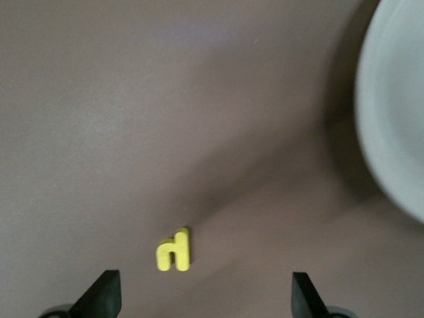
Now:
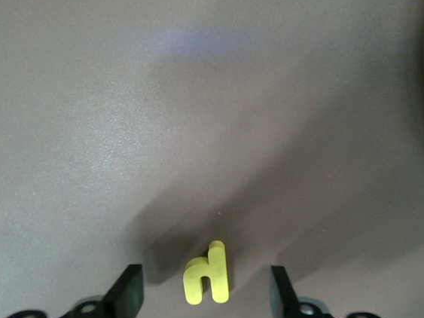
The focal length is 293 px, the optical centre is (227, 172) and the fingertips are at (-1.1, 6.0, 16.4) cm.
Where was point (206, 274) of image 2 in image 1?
[173, 250]
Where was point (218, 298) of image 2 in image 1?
[181, 267]
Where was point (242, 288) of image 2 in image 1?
[199, 262]
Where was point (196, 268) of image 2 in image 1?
[166, 246]
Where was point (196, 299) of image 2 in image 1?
[165, 267]
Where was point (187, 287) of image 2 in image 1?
[159, 258]
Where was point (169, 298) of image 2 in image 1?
[145, 265]
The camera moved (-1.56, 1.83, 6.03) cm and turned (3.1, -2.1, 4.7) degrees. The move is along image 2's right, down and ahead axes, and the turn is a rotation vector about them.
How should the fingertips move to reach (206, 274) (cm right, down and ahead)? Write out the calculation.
Same point in image 1: (173, 250)
Lens distortion: small
Without the rotation = (173, 250) rotated by (-3.1, 2.1, -4.7) degrees = (191, 271)
Shift in x = 191 − 206 = -15 px
Pixels from centre = 191 − 227 = -36 px
Depth = (focal length × move right − pixels from centre × move ahead) / shift = (293 × (-1.56) − (-36) × 6.03) / (-15) = (-457.08 − (-217.08)) / (-15) = -240 / (-15) = 16.0 cm
Right of the camera = (x − centre x) × depth / focal length = (206 − 227) × 16.0 / 293 = -1.1 cm
Down from the camera = (y − centre y) × depth / focal length = (274 − 172) × 16.0 / 293 = 5.6 cm
From the fingertips = (right, down, depth) − fingertips = (-1.1, 5.6, 16.0) − (-1.1, 6.0, 16.4) = (0.0, -0.4, -0.4) cm
If I closed now, would that point be between the fingertips? yes
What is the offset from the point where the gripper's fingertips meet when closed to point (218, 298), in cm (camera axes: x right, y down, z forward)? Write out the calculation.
Same point in image 1: (181, 267)
Lens distortion: small
Without the rotation = (181, 267) rotated by (-3.1, 2.1, -4.7) degrees = (200, 287)
Shift in x = 200 − 218 = -18 px
Pixels from centre = 200 − 227 = -27 px
Depth = (focal length × move right − pixels from centre × move ahead) / shift = (293 × (-1.56) − (-27) × 6.03) / (-18) = (-457.08 − (-162.81)) / (-18) = -294.27 / (-18) = 16.3 cm
Right of the camera = (x − centre x) × depth / focal length = (218 − 227) × 16.3 / 293 = -0.5 cm
Down from the camera = (y − centre y) × depth / focal length = (298 − 172) × 16.3 / 293 = 7.0 cm
From the fingertips = (right, down, depth) − fingertips = (-0.5, 7.0, 16.3) − (-1.1, 6.0, 16.4) = (0.6, 1.0, -0.1) cm
If I closed now, would that point be between the fingertips? maybe
